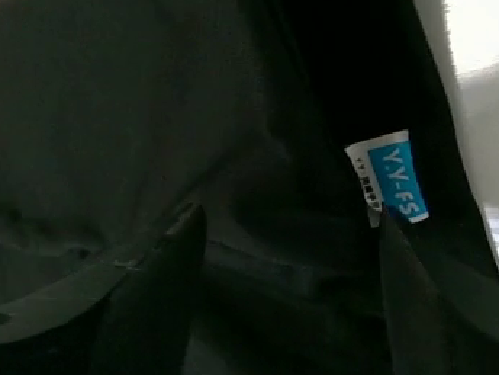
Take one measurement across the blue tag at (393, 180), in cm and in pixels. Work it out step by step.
Physical size ≈ 1.5 cm
Edges: (363, 188), (415, 175)
Apparent size = √((415 − 363)² + (188 − 175)²) = 54 px
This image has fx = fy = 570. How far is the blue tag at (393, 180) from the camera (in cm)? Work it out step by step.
Distance from the camera = focal length × physical size ÷ apparent size = 570 × 1.5 ÷ 54 = 15.8 cm
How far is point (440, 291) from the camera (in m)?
0.09
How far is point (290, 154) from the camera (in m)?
0.15
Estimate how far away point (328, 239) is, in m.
0.16
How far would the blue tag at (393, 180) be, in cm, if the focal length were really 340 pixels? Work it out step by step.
Distance from the camera = focal length × physical size ÷ apparent size = 340 × 1.5 ÷ 54 = 9.4 cm
